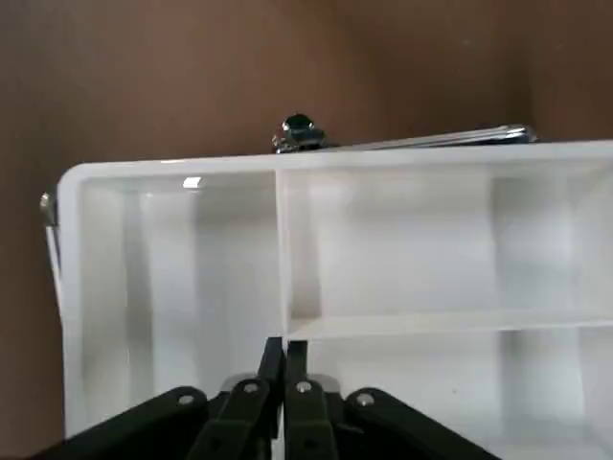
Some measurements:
Which is farther away in this picture, the point at 150,54 or the point at 430,184?
Answer: the point at 150,54
Estimate, in the real 3D scene, the distance from the point at 426,367 to the point at 452,236. Round it.
Answer: 3 inches
Which one is more in the foreground, the point at 452,236 or the point at 146,114?
Answer: the point at 452,236
please estimate depth for the partition located at 402,241
Round it.
Answer: 8 inches
Range to the point at 426,367? Round it.
Answer: 8 inches
Looking at this photo, what's the depth of the point at 119,392? Round it.
Answer: 7 inches
How far is it from the partition located at 402,241 over to the point at 150,54? Round it.
Answer: 9 inches
